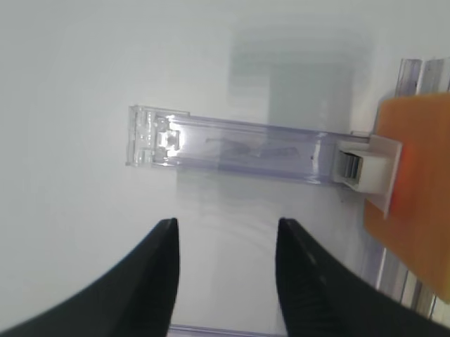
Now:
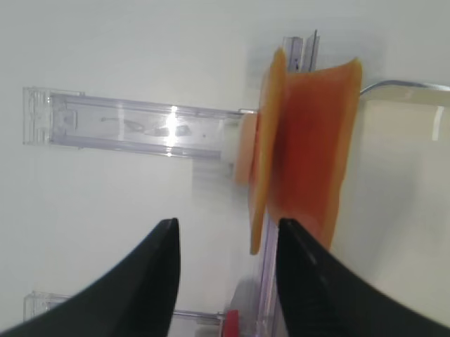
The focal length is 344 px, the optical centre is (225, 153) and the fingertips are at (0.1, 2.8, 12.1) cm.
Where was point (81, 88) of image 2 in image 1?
[186, 108]
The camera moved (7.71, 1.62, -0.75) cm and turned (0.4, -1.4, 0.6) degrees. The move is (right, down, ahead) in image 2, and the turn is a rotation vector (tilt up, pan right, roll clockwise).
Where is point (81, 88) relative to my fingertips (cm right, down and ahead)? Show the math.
Same point in image 1: (186, 108)
Lens distortion: small
Without the rotation = (186, 108) rotated by (-0.4, 1.4, -0.6) degrees = (194, 111)
Shift in x = 194 − 81 = 113 px
Pixels from centre = 194 − 225 = -31 px
Depth = (focal length × move right − pixels from centre × move ahead) / shift = (344 × 7.71 − (-31) × (-0.75)) / 113 = (2652.24 − 23.25) / 113 = 2628.99 / 113 = 23.3 cm
Right of the camera = (x − centre x) × depth / focal length = (81 − 225) × 23.3 / 344 = -9.8 cm
Down from the camera = (y − centre y) × depth / focal length = (88 − 153) × 23.3 / 344 = -4.4 cm
From the fingertips = (right, down, depth) − fingertips = (-9.8, -4.4, 23.3) − (0.1, 2.8, 12.1) = (-9.9, -7.2, 11.2) cm
Would closing now pinch that exact spot? no
